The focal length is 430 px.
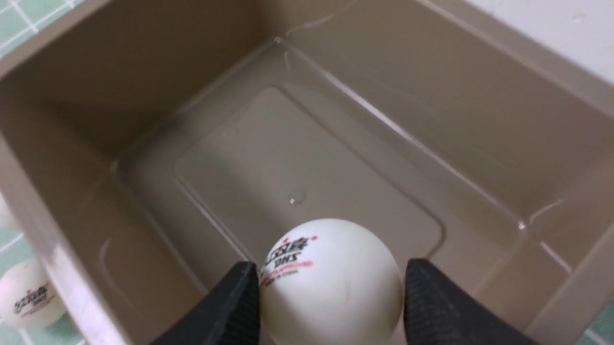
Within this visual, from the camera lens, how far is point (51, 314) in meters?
0.253

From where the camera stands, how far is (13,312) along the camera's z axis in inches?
9.51

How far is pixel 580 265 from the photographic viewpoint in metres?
0.153

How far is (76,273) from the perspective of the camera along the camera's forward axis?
0.176m

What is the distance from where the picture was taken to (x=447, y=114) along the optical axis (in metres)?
0.257

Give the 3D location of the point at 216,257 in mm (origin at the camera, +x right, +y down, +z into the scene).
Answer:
(-61, 47, 266)

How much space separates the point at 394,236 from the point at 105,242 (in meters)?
0.153

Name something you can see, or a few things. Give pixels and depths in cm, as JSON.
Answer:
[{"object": "white table tennis ball", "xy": [331, 283], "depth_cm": 10.0}]

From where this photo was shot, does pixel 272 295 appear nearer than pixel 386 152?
Yes

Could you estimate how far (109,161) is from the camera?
0.306 meters

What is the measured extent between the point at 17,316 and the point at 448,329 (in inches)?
10.02

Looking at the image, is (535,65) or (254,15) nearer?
(535,65)

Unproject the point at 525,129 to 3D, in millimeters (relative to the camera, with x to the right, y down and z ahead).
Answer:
(104, -25, 218)

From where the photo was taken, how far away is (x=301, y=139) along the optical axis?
29.5 cm

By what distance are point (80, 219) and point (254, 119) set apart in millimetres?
136

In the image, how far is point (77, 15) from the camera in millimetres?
256

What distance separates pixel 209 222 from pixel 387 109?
140 millimetres

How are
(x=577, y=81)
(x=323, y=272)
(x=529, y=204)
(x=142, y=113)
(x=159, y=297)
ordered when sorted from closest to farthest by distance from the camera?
1. (x=323, y=272)
2. (x=577, y=81)
3. (x=159, y=297)
4. (x=529, y=204)
5. (x=142, y=113)
